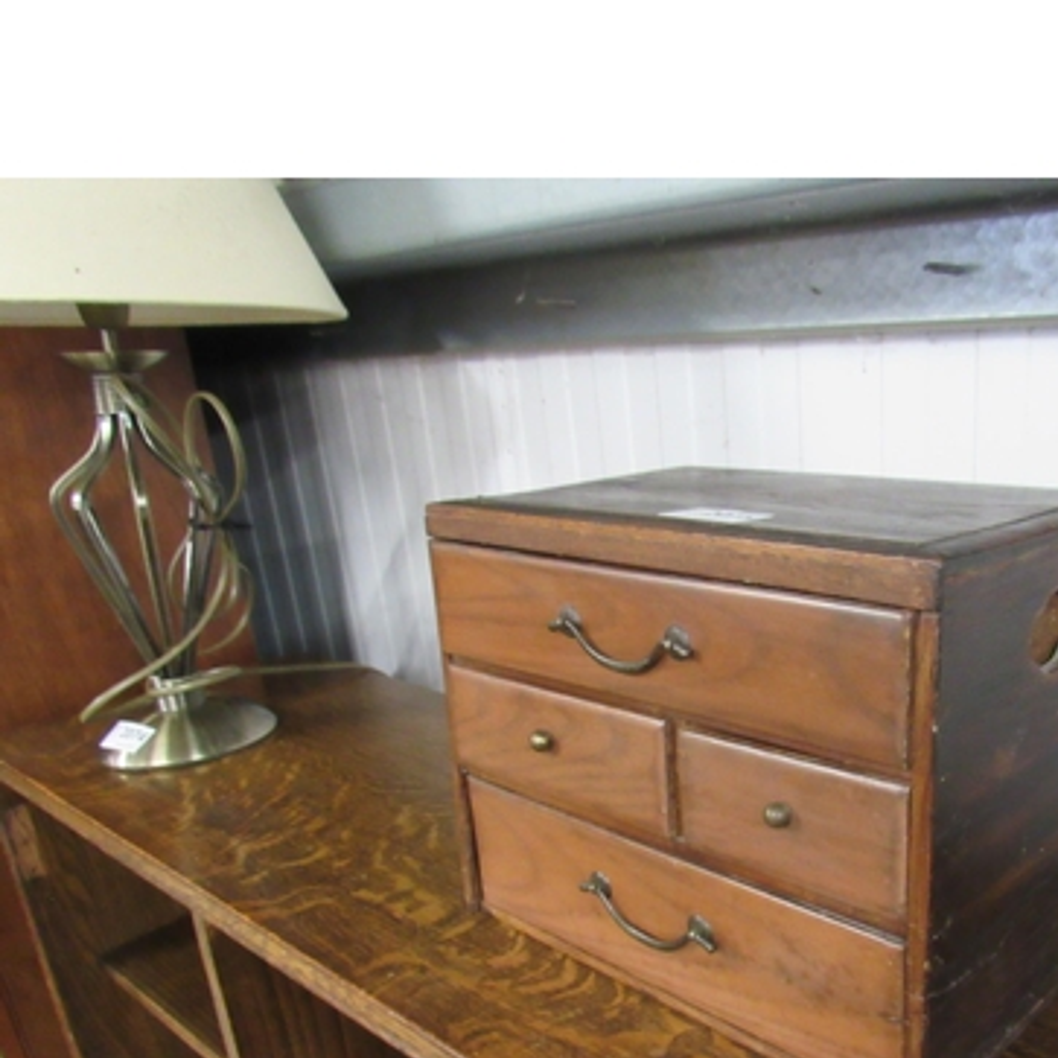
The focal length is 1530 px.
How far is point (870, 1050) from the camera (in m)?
0.81
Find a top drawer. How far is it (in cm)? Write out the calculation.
Location: (689, 648)
Opposite edges: (438, 590), (904, 695)
Size in pixels = √((904 - 438)² + (695 - 590)²) = 478 px
True size ≈ 25.2 cm
Depth = focal length × true size / size in pixels = 1530 × 25.2 / 478 = 80.7 cm
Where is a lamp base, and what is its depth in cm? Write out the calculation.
Location: (193, 733)
Opposite edges: (103, 759), (272, 712)
Size in pixels = √((272 - 103)² + (759 - 712)²) = 175 px
True size ≈ 15.5 cm
Depth = focal length × true size / size in pixels = 1530 × 15.5 / 175 = 135.5 cm
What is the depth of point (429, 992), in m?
0.93
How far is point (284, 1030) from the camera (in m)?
1.16
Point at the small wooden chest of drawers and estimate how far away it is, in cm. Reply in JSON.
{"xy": [802, 750], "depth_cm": 78.7}
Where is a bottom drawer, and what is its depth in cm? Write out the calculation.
Location: (686, 916)
Opposite edges: (476, 829), (902, 1039)
Size in pixels = √((902 - 476)² + (1039 - 829)²) = 475 px
True size ≈ 26.7 cm
Depth = focal length × true size / size in pixels = 1530 × 26.7 / 475 = 86.0 cm
